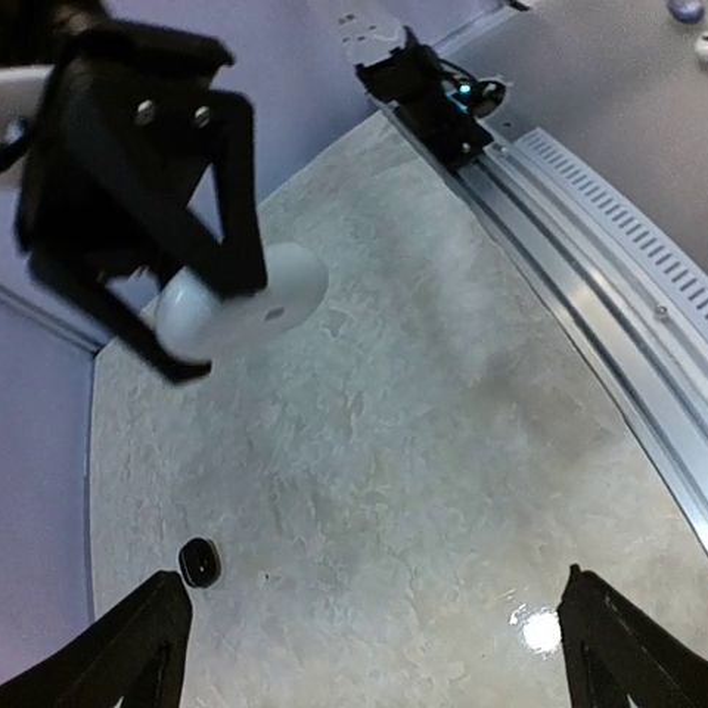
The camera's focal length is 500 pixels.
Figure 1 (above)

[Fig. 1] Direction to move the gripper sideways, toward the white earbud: left.
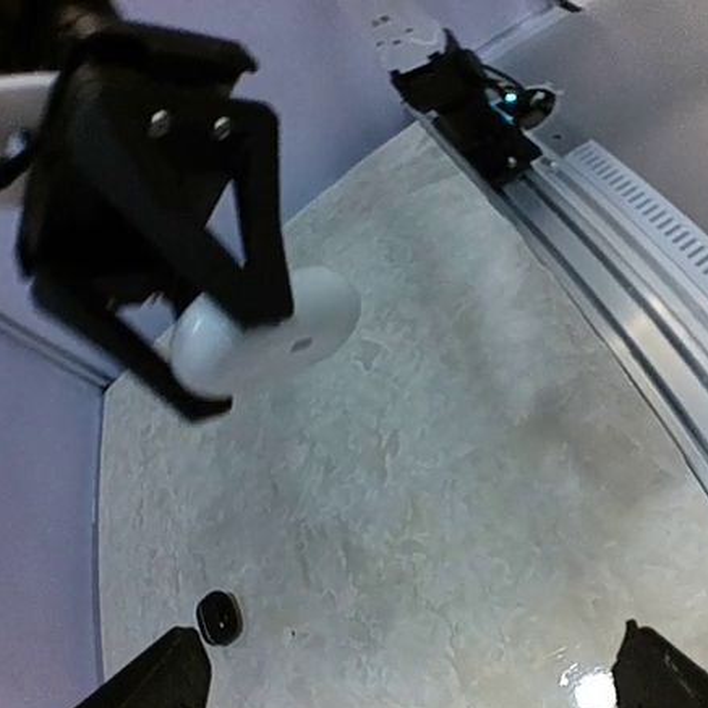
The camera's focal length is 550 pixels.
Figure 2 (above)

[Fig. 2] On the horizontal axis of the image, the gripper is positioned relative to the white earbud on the right.
